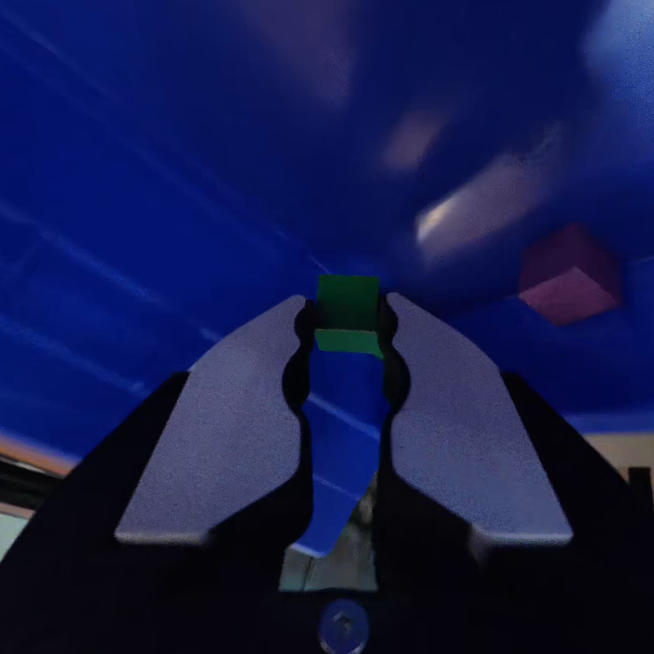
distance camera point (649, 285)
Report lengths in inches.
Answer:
approx. 4.7 in
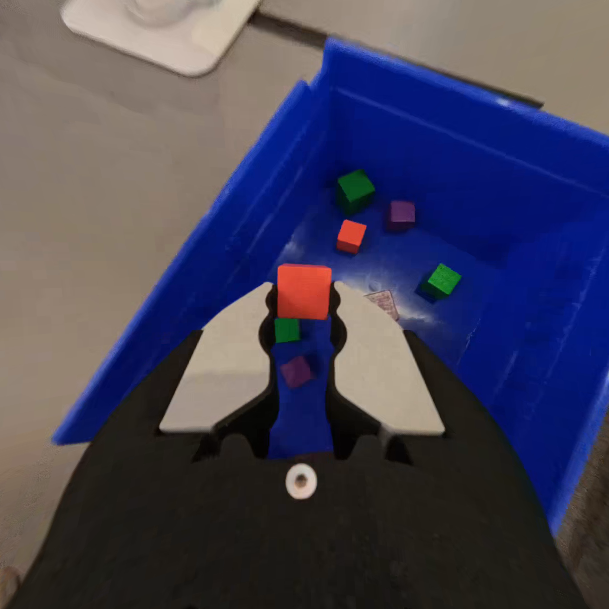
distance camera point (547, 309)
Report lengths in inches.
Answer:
approx. 6.4 in
